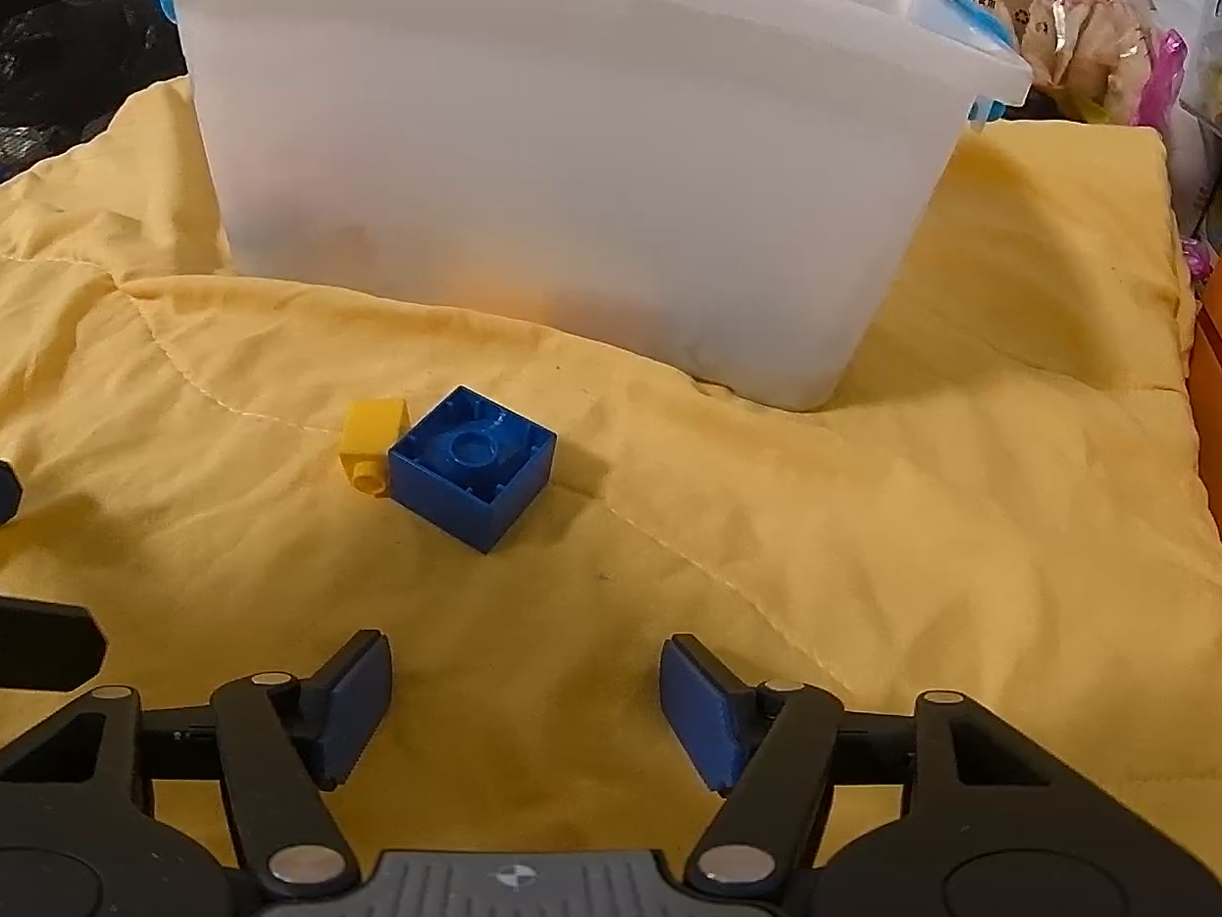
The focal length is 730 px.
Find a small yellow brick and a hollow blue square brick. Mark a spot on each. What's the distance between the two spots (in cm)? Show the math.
Small yellow brick: pixel (372, 439), depth ~ 17.9 cm
Hollow blue square brick: pixel (475, 471), depth ~ 17.0 cm
Gap in the image plane ~ 2.8 cm
Depth gap = 17.9 - 17.0 = 0.9 cm
Total distance = sqrt(gap in the image plane**2 + depth gap**2) = sqrt(2.8**2 + 0.9**2) = 2.9 cm
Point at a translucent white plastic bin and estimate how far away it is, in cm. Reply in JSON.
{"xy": [566, 145], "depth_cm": 18.1}
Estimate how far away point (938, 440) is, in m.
0.22
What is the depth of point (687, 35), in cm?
14.5
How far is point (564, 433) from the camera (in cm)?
20.3
